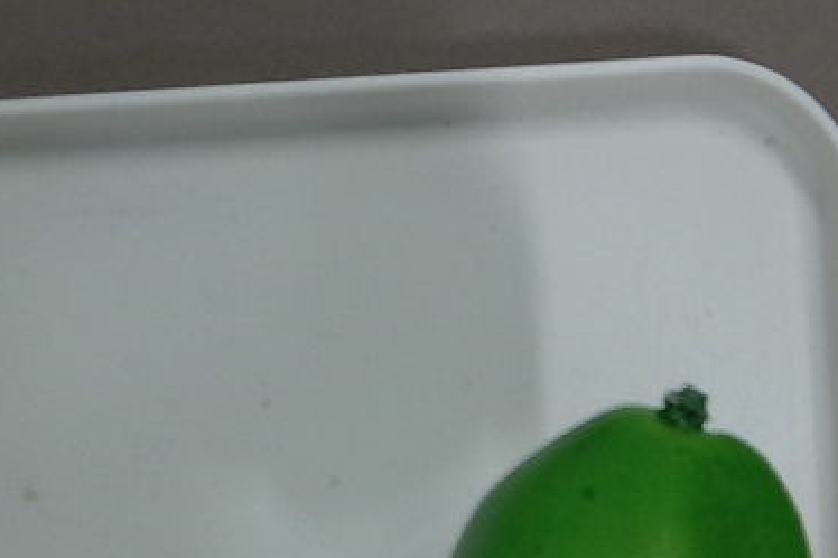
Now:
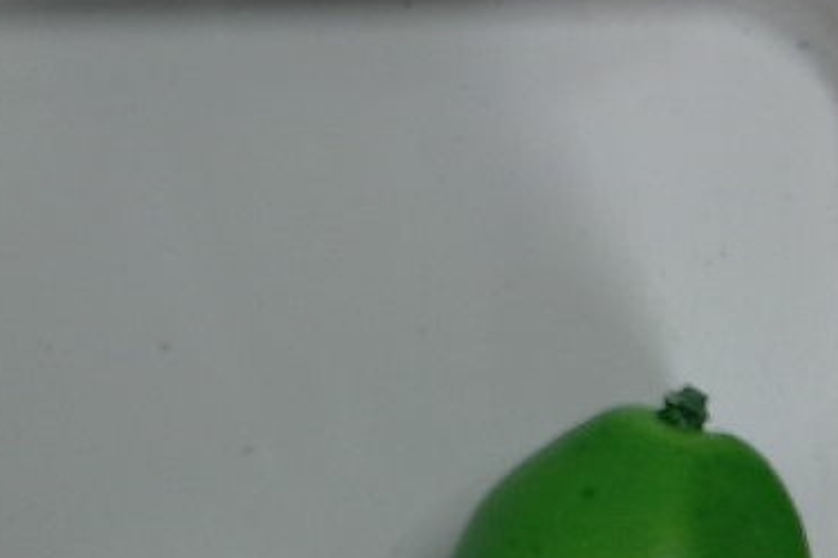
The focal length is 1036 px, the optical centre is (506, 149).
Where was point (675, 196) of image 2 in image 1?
[667, 268]
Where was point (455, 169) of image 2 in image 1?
[489, 254]
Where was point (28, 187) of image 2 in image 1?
[156, 282]
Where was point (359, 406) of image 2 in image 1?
[420, 445]
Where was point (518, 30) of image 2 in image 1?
[536, 141]
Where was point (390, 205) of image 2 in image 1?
[439, 285]
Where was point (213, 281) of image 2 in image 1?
[302, 350]
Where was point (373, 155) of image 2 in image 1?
[423, 246]
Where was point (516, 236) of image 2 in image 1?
[540, 306]
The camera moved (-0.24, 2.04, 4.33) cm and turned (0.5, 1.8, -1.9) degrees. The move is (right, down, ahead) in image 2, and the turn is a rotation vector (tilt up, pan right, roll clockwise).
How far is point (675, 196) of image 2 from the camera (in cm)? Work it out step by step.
In image 1: (667, 268)
Lens distortion: small
Without the rotation = (667, 268) rotated by (-0.5, -1.8, 1.9) degrees = (630, 281)
Disparity in y = 281 − 196 = 85 px
Pixels from centre = 281 − 149 = 132 px
Depth = (focal length × move down − pixels from centre × move ahead) ÷ disparity = (1036 × 2.04 − 132 × 4.33) ÷ 85 = (2113.44 − 571.56) ÷ 85 = 1541.88 ÷ 85 = 18.1 cm
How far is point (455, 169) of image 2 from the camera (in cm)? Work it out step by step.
In image 1: (489, 254)
Lens distortion: small
Without the rotation = (489, 254) rotated by (-0.5, -1.8, 1.9) degrees = (453, 262)
Disparity in y = 262 − 169 = 93 px
Pixels from centre = 262 − 149 = 113 px
Depth = (focal length × move down − pixels from centre × move ahead) ÷ disparity = (1036 × 2.04 − 113 × 4.33) ÷ 93 = (2113.44 − 489.29) ÷ 93 = 1624.15 ÷ 93 = 17.5 cm
